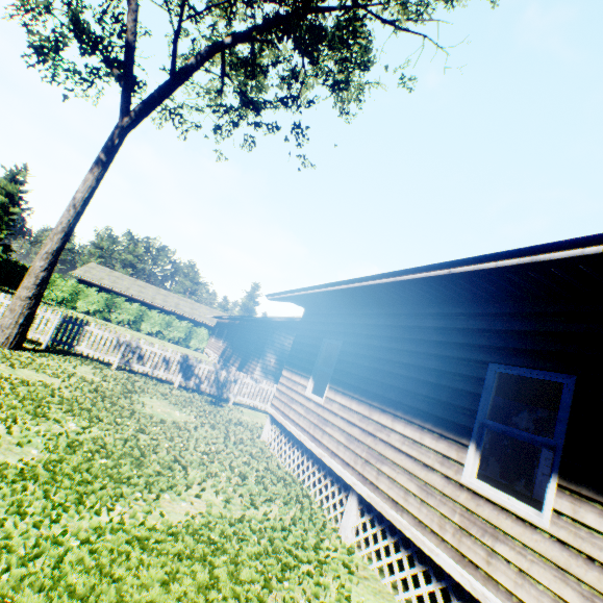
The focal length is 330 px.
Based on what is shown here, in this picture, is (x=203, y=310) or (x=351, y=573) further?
(x=203, y=310)

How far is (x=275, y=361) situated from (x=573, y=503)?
16.8 meters

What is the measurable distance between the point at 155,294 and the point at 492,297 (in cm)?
4258

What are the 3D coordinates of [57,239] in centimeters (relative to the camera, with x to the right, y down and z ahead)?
(-804, -204, 1073)

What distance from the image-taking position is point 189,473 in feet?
19.9

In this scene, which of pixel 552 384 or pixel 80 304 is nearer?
pixel 552 384

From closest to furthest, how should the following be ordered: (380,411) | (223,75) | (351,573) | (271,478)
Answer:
(351,573) → (380,411) → (271,478) → (223,75)

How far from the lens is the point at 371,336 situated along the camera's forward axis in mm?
7356

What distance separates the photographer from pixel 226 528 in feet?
15.8

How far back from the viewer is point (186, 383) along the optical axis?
13881 mm

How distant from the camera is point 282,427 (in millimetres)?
9605

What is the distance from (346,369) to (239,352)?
17.2m

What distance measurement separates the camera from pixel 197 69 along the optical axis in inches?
489

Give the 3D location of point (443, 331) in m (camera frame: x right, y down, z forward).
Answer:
(2.35, 0.51, 5.63)

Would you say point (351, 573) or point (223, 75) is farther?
point (223, 75)

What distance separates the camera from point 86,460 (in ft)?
17.1

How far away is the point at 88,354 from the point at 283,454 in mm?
10045

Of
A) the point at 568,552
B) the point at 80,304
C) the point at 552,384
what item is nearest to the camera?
the point at 568,552

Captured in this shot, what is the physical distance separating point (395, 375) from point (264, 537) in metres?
3.39

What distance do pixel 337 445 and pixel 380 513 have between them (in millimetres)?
1637

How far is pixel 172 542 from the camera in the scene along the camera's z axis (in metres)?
4.11

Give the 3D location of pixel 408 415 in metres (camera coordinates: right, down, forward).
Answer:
(1.77, 1.89, 5.60)

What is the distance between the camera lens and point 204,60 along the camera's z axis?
1248 centimetres
